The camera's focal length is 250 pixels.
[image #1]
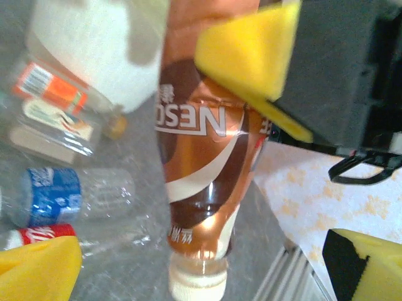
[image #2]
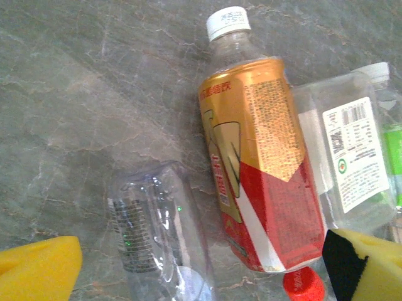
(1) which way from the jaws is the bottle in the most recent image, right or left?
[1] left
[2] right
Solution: [2] right
